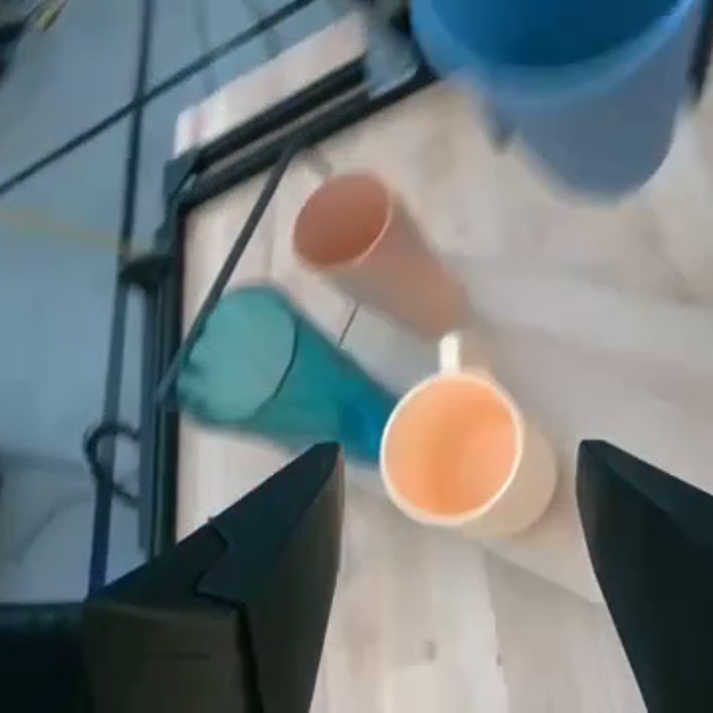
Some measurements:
When the cream handled ceramic mug near x=468, y=456 is pulled away from the blue cup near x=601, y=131, which side of the cream handled ceramic mug near x=468, y=456 goes first, left or right? Format: JSON
Answer: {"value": "left"}
If the cream handled ceramic mug near x=468, y=456 were turned to face the blue cup, would it be facing to the left or right in the photo? Format: JSON
Answer: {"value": "right"}
A rope from the camera is just long enough to reach the blue cup. Would it reach the orange mug near x=371, y=276 too? Format: JSON
Answer: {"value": "no"}
